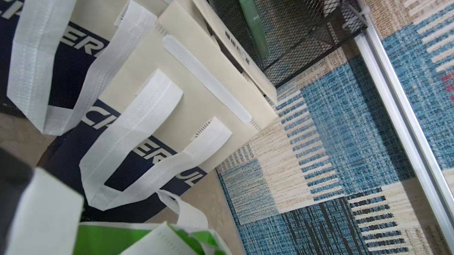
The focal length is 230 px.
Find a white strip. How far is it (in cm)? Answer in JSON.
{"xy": [174, 47], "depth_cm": 16.0}
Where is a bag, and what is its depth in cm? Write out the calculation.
Position in the image: (188, 103)
Edges: (115, 74), (200, 178)
Span in pixels = sqrt((200 - 115)^2 + (178 - 74)^2) = 134 px
Real span ≈ 11.9 cm
Depth = focal length * real span / span in pixels = 230 * 11.9 / 134 = 20.4 cm
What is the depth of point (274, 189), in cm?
51.9
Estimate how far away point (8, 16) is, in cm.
17.9
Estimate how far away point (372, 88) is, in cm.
38.9
